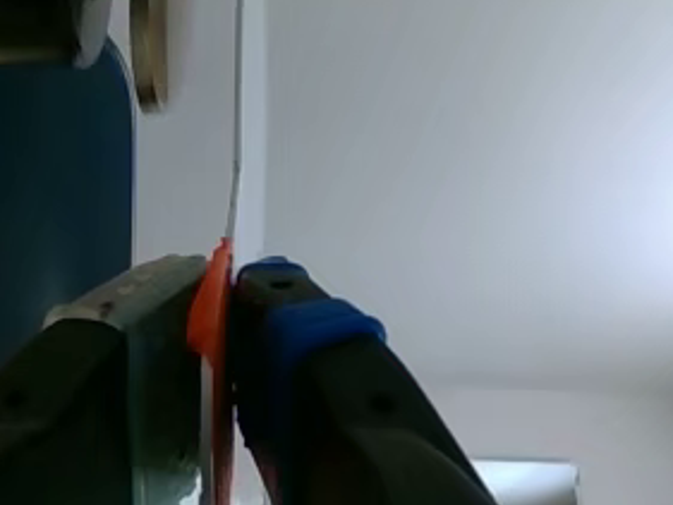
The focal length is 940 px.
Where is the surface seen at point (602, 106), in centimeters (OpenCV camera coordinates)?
(45.6, -25.1, 162.3)

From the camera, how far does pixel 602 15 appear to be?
1.43 metres

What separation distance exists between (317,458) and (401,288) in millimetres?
2142

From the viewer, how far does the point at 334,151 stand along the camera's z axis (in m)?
1.76

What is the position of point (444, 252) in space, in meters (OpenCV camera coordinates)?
(0.236, 0.000, 2.070)

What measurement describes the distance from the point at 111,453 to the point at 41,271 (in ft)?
1.71

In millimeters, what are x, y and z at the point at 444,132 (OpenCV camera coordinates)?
(193, -215, 1698)

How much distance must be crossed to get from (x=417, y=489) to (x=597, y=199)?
73.81 inches

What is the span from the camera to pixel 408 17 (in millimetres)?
1451

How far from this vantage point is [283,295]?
0.349 feet

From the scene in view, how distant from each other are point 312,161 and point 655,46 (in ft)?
2.11

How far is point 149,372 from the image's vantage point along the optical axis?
0.10 m

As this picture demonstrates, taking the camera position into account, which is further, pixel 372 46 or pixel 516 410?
pixel 516 410

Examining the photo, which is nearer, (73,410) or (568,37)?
(73,410)

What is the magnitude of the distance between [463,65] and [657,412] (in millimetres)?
1593

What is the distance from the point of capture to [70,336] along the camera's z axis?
9.6 centimetres

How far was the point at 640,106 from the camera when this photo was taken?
1.62m

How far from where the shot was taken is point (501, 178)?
1817mm

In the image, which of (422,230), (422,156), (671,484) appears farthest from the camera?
(671,484)

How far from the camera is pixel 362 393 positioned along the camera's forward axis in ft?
0.29

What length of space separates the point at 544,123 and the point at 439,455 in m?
1.65

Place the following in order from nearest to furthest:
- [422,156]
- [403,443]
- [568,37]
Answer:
[403,443] < [568,37] < [422,156]
